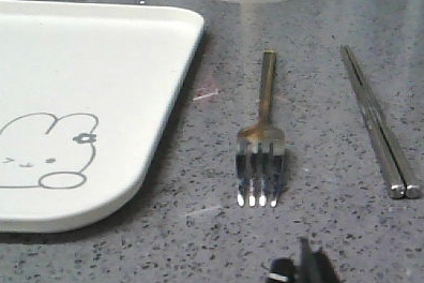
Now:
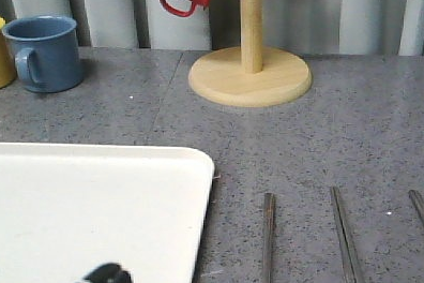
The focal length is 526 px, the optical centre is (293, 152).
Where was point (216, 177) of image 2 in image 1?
[207, 35]
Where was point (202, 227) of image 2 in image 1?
[189, 73]
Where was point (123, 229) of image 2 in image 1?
[94, 71]
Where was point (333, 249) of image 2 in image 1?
[346, 92]
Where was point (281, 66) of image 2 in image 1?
out of view
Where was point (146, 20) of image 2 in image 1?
out of view
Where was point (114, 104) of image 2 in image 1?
out of view
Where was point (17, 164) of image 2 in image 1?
out of view
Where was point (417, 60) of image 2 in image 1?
out of view
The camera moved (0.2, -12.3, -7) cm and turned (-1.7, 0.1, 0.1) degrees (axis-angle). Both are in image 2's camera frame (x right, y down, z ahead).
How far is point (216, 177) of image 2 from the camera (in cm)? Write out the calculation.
Match in image 1: (207, 35)
Lens distortion: small
Without the rotation = (207, 35) rotated by (1.7, -0.1, -0.1) degrees = (205, 19)
Parallax in y = 19 - 177 = -158 px
Pixels from centre = 19 - 152 = -133 px
Depth = (focal length * move down - pixels from centre * move ahead) / parallax = (526 * (-12.3) - (-133) * (-7)) / (-158) = (-6469.8 - 931) / (-158) = -7400.8 / (-158) = 46.8 cm
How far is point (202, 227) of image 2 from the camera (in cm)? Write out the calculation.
Match in image 1: (189, 73)
Lens distortion: small
Without the rotation = (189, 73) rotated by (1.7, -0.1, -0.1) degrees = (187, 57)
Parallax in y = 57 - 227 = -170 px
Pixels from centre = 57 - 152 = -95 px
Depth = (focal length * move down - pixels from centre * move ahead) / parallax = (526 * (-12.3) - (-95) * (-7)) / (-170) = (-6469.8 - 665) / (-170) = -7134.8 / (-170) = 42.0 cm
